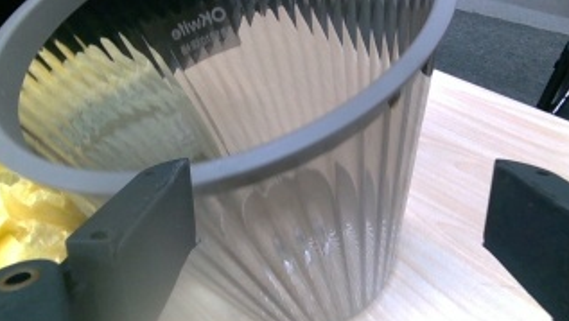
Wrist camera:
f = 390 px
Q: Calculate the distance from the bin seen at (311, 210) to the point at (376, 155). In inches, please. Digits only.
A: 1.3
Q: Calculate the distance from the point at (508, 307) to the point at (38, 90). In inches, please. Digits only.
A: 13.9
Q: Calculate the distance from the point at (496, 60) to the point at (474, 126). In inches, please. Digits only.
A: 44.4
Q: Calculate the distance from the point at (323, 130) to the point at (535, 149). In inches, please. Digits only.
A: 13.9
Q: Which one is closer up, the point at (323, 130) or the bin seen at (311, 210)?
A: point at (323, 130)
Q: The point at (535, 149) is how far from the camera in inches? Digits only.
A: 14.8
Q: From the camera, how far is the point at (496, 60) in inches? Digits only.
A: 52.8
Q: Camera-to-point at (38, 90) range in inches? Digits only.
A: 8.1
